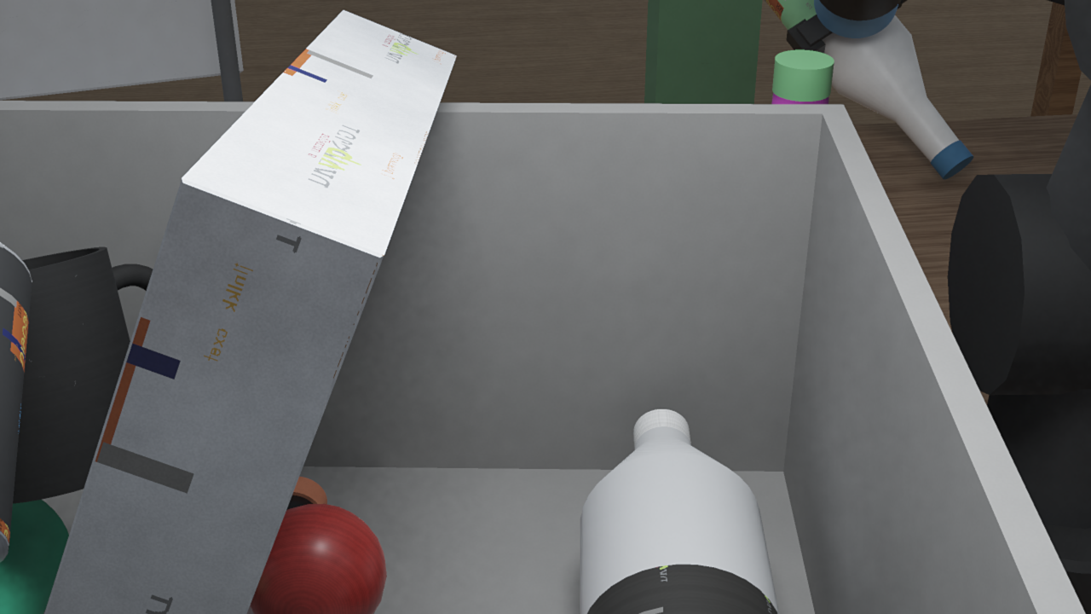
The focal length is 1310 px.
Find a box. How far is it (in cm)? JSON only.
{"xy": [249, 328], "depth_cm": 37.0}
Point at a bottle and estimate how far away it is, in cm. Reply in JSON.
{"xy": [886, 83], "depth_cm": 108.3}
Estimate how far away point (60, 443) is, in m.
0.511
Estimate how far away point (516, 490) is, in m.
0.732
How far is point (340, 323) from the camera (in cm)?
36.9
